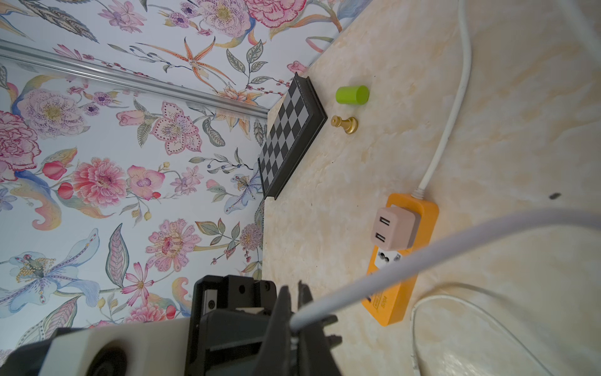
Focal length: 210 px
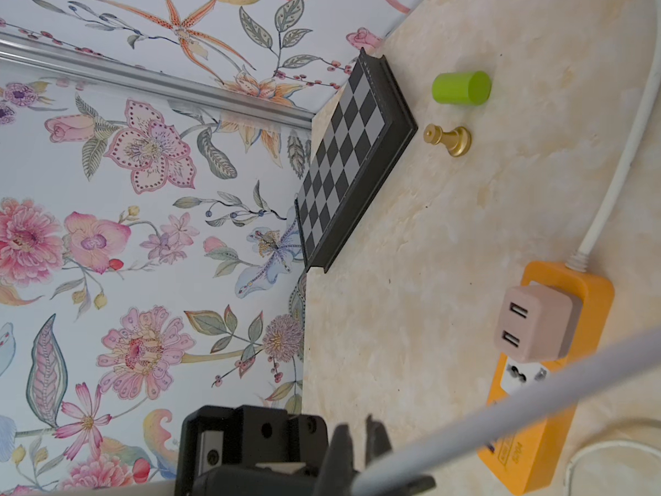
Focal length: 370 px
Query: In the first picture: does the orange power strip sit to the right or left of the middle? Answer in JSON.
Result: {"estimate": "right"}
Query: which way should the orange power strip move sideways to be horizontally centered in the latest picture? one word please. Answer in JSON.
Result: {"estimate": "left"}
